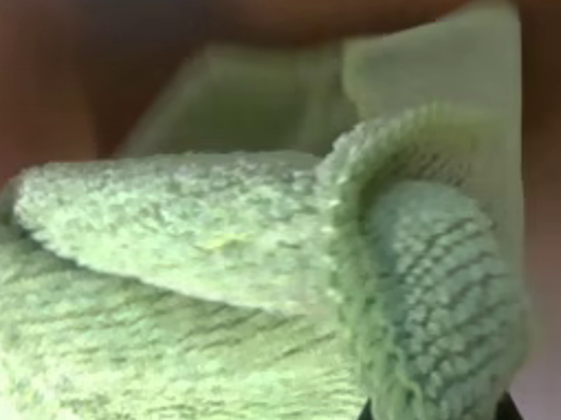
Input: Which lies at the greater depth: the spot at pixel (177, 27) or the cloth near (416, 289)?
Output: spot at pixel (177, 27)
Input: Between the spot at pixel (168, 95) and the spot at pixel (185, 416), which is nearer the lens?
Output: spot at pixel (185, 416)
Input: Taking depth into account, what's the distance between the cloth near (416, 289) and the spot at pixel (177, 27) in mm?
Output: 272
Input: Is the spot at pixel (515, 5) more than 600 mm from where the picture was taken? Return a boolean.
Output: false
